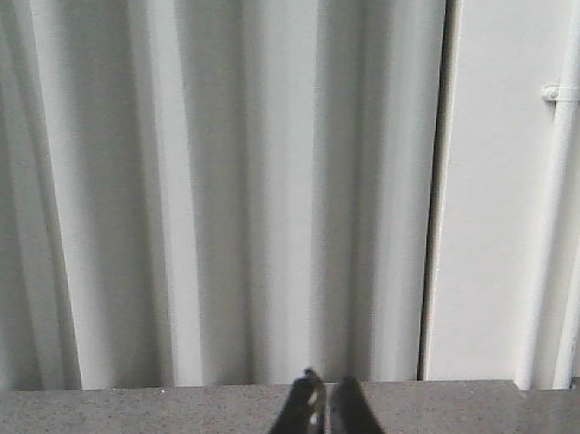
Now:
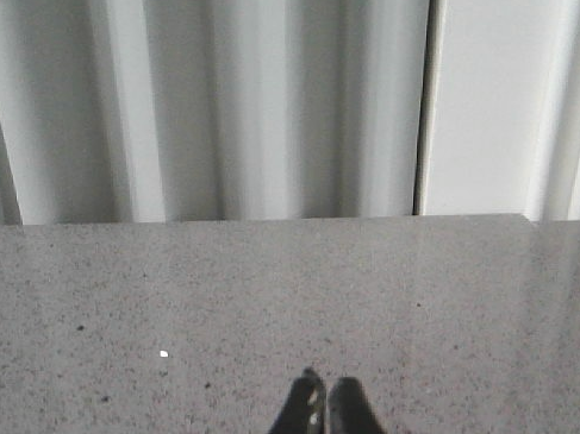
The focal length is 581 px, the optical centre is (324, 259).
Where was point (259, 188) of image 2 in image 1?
[283, 357]
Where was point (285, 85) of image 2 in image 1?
[307, 279]
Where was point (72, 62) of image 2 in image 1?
[131, 262]
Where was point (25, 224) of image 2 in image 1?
[84, 389]
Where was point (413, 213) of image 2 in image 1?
[418, 379]
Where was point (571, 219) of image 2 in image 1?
[555, 388]
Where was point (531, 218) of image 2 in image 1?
[521, 385]
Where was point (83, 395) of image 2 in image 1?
out of view
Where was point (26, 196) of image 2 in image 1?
[86, 369]
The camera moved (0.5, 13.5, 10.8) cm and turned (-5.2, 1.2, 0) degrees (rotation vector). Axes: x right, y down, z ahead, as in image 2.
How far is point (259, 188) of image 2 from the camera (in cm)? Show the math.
Same point in image 1: (283, 357)
Lens distortion: small
Corrected for the turn = (283, 357) rotated by (5.2, -1.2, 0) degrees = (271, 304)
Parallax in y = 304 - 188 = 116 px
Pixels from centre = 304 - 259 = 45 px
Depth = (focal length × move down - pixels from centre × move ahead) / parallax = (581 × 13.5 - 45 × 10.8) / 116 = (7843.5 - 486) / 116 = 7357.5 / 116 = 63.4 cm
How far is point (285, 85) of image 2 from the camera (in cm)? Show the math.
Same point in image 1: (307, 279)
Lens distortion: small
Corrected for the turn = (307, 279) rotated by (5.2, -1.2, 0) degrees = (295, 226)
Parallax in y = 226 - 85 = 141 px
Pixels from centre = 226 - 259 = -33 px
Depth = (focal length × move down - pixels from centre × move ahead) / parallax = (581 × 13.5 - (-33) × 10.8) / 141 = (7843.5 - (-356.4)) / 141 = 8199.9 / 141 = 58.2 cm
